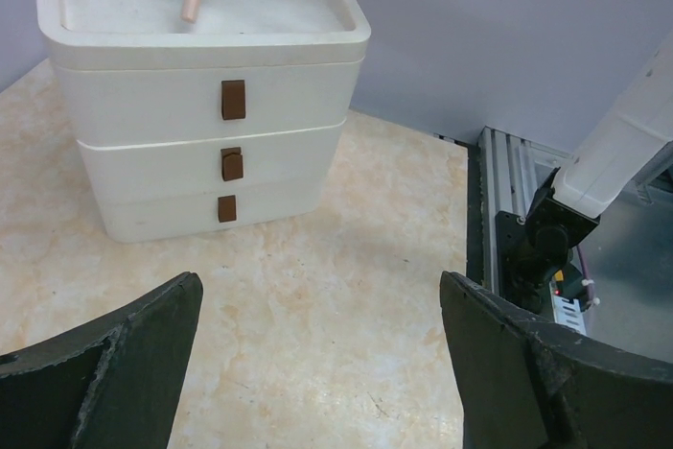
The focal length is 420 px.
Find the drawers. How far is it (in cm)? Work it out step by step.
Position in the image: (203, 105)
Edge pixels: (72, 121), (344, 121)
Span in pixels = 344 − 72 = 272 px
True span ≈ 25.8 cm
Depth = focal length × true span / span in pixels = 420 × 25.8 / 272 = 39.8 cm
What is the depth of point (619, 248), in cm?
65.3
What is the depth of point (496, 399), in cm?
10.2
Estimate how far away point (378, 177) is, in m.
0.64
